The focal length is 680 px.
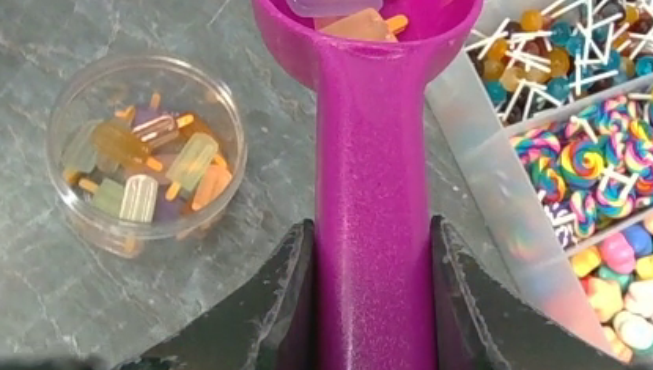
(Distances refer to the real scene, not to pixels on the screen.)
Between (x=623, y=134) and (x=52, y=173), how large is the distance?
1.009 ft

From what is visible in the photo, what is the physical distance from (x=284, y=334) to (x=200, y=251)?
10.44 inches

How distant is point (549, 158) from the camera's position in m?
0.38

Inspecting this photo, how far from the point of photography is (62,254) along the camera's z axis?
331 mm

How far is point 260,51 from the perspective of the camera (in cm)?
38.9

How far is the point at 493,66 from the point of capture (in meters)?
0.40

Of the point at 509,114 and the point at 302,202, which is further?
the point at 509,114

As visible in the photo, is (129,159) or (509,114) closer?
(129,159)

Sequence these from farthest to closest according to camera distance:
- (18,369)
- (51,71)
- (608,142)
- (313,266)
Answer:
(608,142)
(51,71)
(313,266)
(18,369)

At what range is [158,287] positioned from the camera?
33.7 centimetres

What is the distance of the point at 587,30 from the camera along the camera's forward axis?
0.40 metres

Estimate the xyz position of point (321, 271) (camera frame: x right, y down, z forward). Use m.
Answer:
(-0.001, 0.016, 0.127)

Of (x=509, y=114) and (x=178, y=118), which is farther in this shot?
(x=509, y=114)

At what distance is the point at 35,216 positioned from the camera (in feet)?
1.09

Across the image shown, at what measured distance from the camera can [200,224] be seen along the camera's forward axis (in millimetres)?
327

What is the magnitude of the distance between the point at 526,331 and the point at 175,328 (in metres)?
0.27

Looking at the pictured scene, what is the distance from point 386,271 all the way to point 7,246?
25.6 cm

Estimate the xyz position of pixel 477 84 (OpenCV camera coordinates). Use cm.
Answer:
(8.0, -5.3, 35.3)

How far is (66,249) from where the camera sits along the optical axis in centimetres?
33.2

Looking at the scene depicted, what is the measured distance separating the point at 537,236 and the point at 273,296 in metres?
0.27

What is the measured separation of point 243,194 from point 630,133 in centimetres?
23.4

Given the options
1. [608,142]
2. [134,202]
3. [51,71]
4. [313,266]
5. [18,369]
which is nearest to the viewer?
[18,369]

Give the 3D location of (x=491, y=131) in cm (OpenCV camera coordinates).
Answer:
(8.8, -2.8, 35.5)
